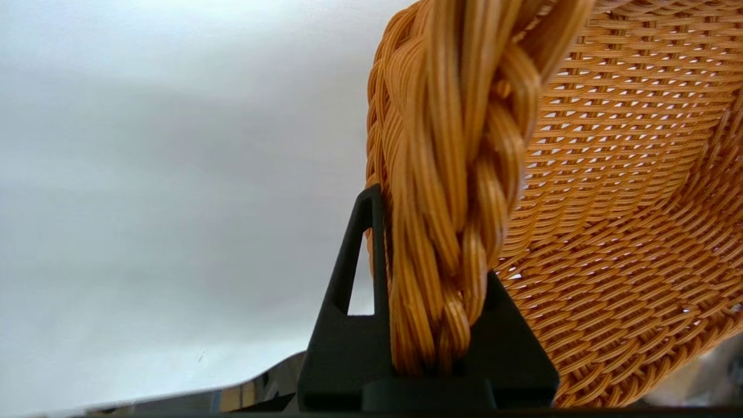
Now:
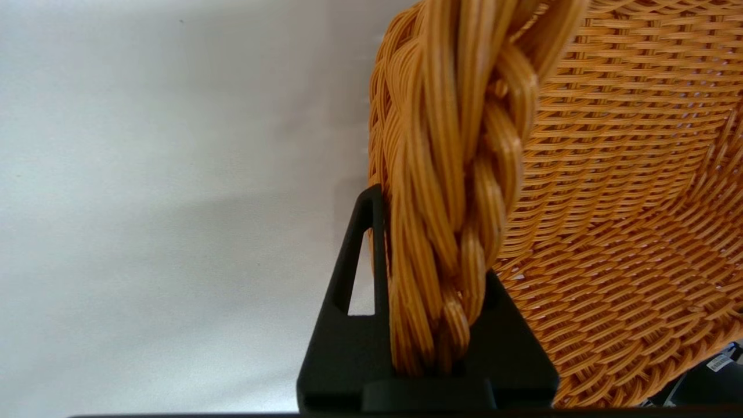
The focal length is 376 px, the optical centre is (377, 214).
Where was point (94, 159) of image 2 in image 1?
[264, 58]
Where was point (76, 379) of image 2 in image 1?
[191, 202]
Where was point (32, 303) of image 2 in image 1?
[196, 133]
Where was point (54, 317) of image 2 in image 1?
[202, 148]
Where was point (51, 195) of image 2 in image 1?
[237, 70]
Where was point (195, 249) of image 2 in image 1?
[291, 133]
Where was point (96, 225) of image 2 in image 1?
[248, 96]
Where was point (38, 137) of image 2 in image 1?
[246, 36]
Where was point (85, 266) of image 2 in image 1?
[232, 120]
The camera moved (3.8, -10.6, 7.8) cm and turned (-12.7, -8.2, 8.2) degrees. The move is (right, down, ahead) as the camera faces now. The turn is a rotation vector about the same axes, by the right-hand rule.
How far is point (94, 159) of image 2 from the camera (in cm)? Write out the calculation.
Match in image 1: (264, 58)
Lens distortion: small
Corrected for the turn = (264, 58) rotated by (12.7, 8.2, -8.2) degrees = (282, -26)
Shift in x = 282 - 94 = 188 px
Pixels from centre = 282 - 377 = -95 px
Depth = (focal length × move right - pixels from centre × move ahead) / shift = (376 × 3.8 - (-95) × 7.8) / 188 = (1428.8 - (-741)) / 188 = 2169.8 / 188 = 11.5 cm
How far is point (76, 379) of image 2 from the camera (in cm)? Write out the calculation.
Match in image 1: (191, 202)
Lens distortion: small
Corrected for the turn = (191, 202) rotated by (12.7, 8.2, -8.2) degrees = (245, 142)
Shift in y = 142 - 379 = -237 px
Pixels from centre = 142 - 214 = -72 px
Depth = (focal length × move down - pixels from centre × move ahead) / shift = (376 × (-10.6) - (-72) × 7.8) / (-237) = (-3985.6 - (-561.6)) / (-237) = -3424 / (-237) = 14.4 cm
